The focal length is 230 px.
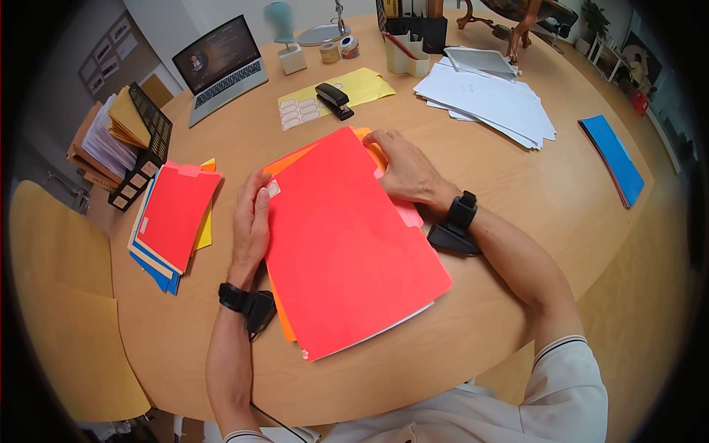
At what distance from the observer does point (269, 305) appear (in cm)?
30.6

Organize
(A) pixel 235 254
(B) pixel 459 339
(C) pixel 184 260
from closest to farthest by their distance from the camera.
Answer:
(B) pixel 459 339 → (A) pixel 235 254 → (C) pixel 184 260

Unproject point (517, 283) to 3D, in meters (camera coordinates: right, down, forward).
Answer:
(0.233, 0.094, 0.262)

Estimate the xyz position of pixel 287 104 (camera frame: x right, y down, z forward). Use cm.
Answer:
(-17.3, -28.5, 49.6)

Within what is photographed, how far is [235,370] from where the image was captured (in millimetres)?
248

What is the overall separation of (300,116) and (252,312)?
1.368ft

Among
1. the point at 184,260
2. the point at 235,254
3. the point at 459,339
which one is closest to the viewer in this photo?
the point at 459,339

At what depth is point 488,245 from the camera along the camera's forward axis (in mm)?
278

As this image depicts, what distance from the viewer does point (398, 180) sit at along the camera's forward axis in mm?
313

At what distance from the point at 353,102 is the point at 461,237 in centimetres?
38.2

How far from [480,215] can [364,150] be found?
19.6 cm

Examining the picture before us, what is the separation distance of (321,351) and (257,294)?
0.125 meters

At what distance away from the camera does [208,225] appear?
1.303 ft

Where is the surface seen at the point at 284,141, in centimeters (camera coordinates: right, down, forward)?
(-15.6, -16.8, 45.3)

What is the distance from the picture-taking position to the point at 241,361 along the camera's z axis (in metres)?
0.266

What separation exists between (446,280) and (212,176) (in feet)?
1.615

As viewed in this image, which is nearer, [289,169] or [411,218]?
[411,218]

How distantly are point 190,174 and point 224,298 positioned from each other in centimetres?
35.9

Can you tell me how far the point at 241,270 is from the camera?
11.80 inches

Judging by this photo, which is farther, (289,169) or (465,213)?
(289,169)

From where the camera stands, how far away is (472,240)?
11.99 inches

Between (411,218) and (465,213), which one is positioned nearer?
(465,213)

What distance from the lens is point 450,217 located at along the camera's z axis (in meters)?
0.300
